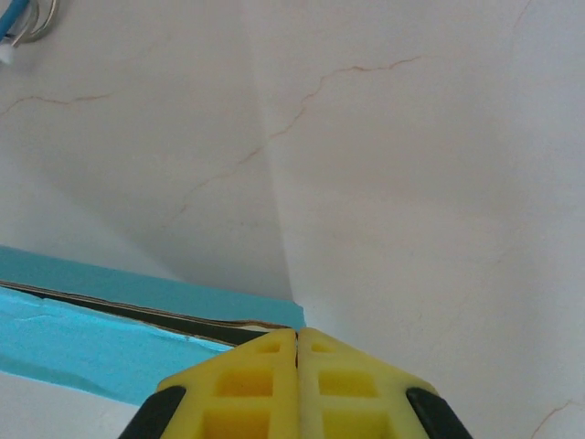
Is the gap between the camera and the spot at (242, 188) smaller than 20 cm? Nope.
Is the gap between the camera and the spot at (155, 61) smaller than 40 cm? Yep.
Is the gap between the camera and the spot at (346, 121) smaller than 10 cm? Nope.
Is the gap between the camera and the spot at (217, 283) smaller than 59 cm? Yep.
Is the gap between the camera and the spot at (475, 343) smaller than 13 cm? Nope.
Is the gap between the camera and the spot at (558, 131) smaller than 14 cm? Nope.
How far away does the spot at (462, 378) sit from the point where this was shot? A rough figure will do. About 23 cm.
